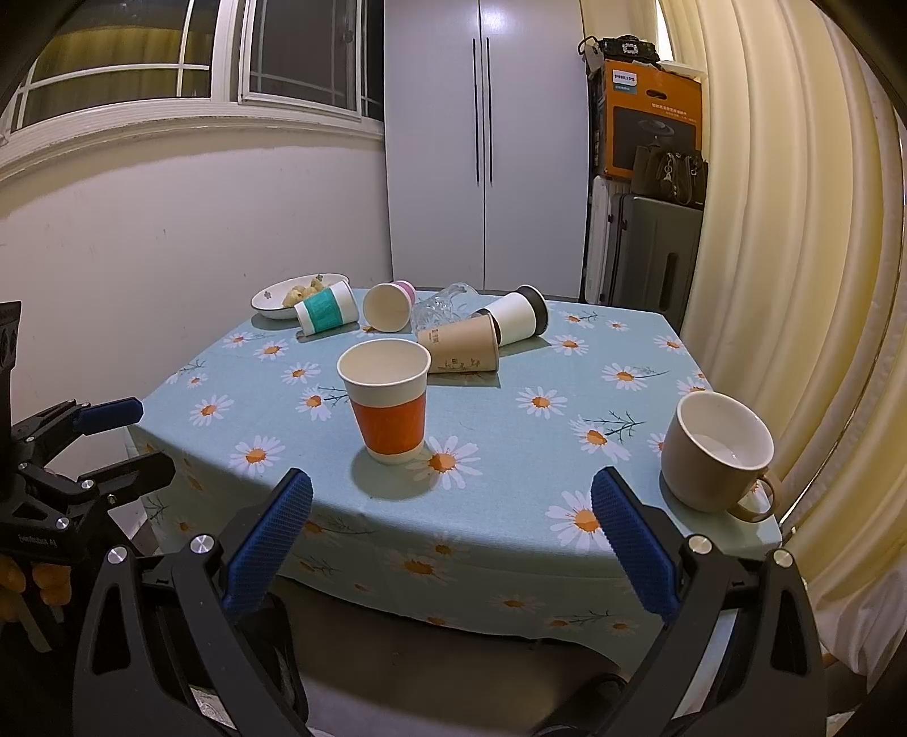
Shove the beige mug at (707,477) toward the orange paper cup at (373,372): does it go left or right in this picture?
Left
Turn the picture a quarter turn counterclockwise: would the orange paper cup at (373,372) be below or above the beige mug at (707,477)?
Below
